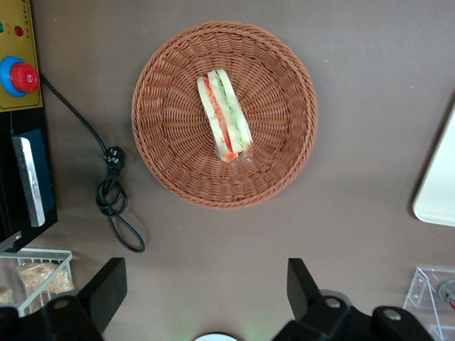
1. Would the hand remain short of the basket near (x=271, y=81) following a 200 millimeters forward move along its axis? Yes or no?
Yes
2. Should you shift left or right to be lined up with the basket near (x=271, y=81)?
right
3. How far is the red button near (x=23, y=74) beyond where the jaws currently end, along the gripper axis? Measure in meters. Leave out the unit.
0.270
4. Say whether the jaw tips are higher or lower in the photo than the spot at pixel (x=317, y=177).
Lower
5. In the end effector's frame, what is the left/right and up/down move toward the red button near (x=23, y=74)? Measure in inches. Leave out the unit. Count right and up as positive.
[-11.4, 6.2]
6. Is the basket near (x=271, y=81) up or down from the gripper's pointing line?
up
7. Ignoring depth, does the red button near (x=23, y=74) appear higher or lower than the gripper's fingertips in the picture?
Higher
